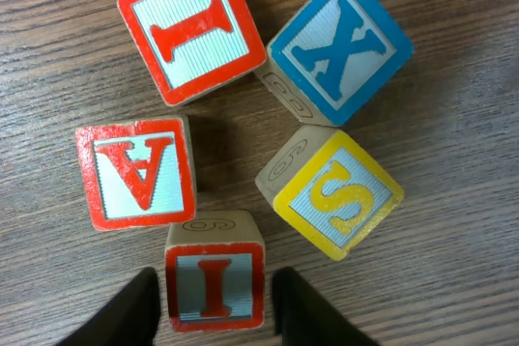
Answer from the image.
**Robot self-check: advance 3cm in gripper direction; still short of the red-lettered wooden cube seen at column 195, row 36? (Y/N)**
N

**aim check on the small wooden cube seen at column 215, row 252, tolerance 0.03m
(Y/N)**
Y

